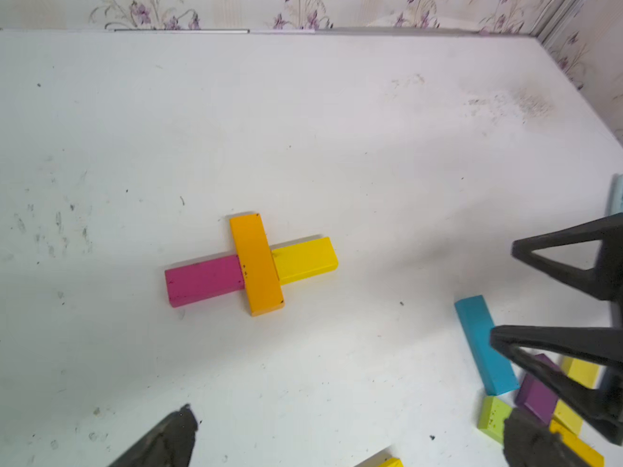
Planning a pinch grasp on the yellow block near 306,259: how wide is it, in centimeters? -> Approx. 3.4 centimeters.
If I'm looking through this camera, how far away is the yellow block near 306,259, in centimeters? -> Approx. 30.8 centimeters.
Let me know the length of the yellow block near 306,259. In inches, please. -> Approx. 2.3 inches.
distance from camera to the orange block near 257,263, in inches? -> Approx. 11.5 inches.
